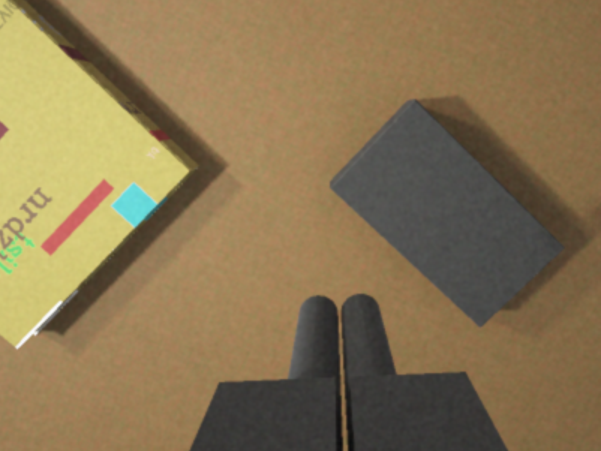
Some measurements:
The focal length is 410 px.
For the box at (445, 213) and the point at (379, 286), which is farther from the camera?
The more distant is the point at (379, 286).

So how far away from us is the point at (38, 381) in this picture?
Looks like 288 millimetres.

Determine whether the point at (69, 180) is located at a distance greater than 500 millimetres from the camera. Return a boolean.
False

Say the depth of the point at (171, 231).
Close to 255 millimetres.

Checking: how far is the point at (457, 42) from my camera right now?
The camera is 214 millimetres from the point at (457, 42).

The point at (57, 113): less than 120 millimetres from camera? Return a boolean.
False

